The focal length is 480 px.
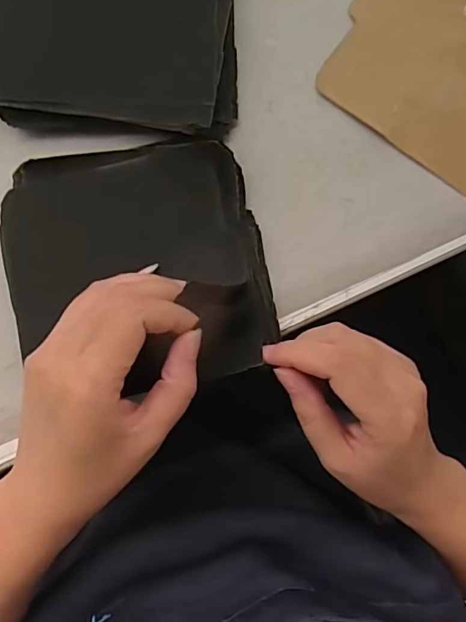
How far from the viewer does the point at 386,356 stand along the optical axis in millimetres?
253

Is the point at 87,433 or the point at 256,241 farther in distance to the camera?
the point at 256,241

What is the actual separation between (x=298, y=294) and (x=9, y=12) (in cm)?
23.6

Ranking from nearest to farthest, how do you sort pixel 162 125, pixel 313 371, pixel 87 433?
1. pixel 87 433
2. pixel 313 371
3. pixel 162 125

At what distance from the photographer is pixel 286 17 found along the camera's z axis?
30.0 centimetres

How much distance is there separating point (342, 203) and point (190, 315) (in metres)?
0.119

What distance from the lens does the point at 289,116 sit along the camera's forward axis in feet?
0.974

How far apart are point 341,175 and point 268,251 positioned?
0.206ft

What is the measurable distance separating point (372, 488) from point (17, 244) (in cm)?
24.8

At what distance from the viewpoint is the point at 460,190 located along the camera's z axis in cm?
28.9

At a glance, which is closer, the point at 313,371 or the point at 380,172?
the point at 313,371

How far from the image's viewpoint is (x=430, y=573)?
26.6 centimetres

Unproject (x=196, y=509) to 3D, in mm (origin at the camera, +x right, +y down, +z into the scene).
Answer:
(-27, 147, 350)

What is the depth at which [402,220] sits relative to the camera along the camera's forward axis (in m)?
0.285

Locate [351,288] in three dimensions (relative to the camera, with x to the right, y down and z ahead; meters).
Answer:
(0.072, -0.013, 0.289)

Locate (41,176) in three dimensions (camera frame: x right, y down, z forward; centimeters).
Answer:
(-11.3, -7.9, 28.8)

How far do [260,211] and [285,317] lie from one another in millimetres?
66

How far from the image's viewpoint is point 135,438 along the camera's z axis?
233mm

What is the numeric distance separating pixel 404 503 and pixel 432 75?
0.253 m

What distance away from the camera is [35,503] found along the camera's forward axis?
23.2 cm

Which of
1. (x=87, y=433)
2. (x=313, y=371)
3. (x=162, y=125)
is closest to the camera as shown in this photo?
(x=87, y=433)

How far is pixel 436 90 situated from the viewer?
0.288m

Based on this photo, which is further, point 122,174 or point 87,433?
point 122,174
